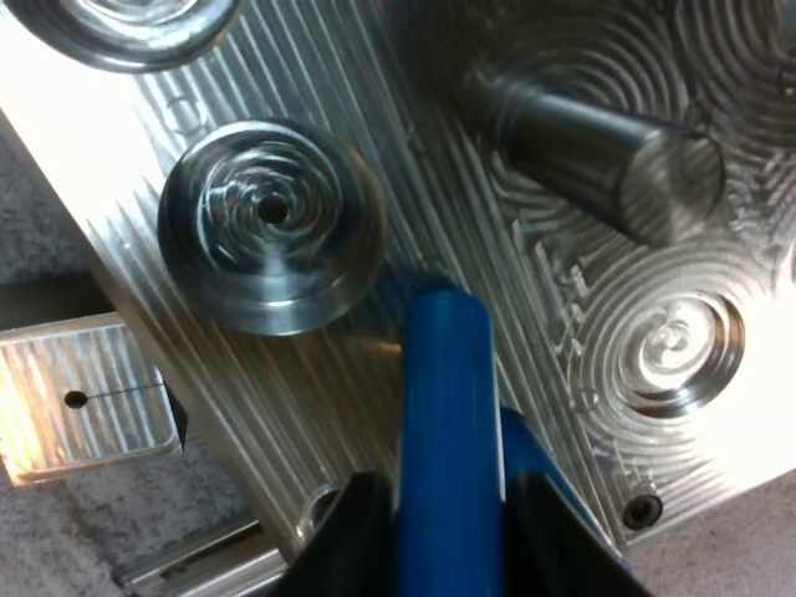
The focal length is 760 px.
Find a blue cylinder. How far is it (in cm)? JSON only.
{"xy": [449, 534], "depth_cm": 9.7}
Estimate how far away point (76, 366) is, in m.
0.170
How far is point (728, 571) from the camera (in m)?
0.283
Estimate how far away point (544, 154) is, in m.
0.128
